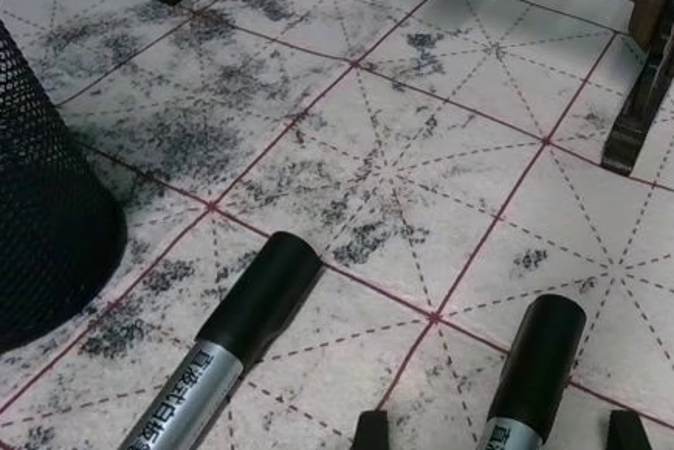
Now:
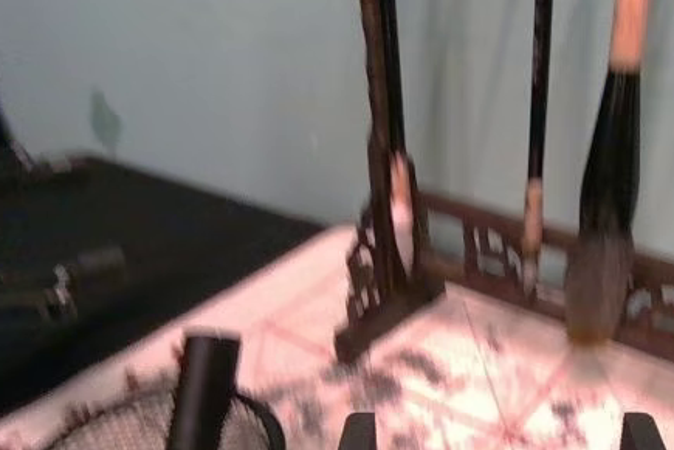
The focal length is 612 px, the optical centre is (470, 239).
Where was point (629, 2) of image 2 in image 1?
out of view
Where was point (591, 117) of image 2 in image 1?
out of view
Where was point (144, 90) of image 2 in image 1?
out of view
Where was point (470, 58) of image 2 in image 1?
out of view
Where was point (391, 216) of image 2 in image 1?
out of view
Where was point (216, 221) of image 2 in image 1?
out of view
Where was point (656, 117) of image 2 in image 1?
out of view
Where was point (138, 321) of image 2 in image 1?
out of view
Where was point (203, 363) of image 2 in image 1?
out of view
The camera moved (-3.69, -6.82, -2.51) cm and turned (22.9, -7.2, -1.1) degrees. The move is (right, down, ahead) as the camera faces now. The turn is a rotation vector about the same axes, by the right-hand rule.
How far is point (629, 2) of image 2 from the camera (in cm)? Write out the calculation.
Match in image 1: out of view, so can't triangulate
Depth by eye ≈ 22.7 cm
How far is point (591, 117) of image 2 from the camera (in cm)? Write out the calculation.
Match in image 1: out of view, so can't triangulate
Depth by eye ≈ 38.9 cm
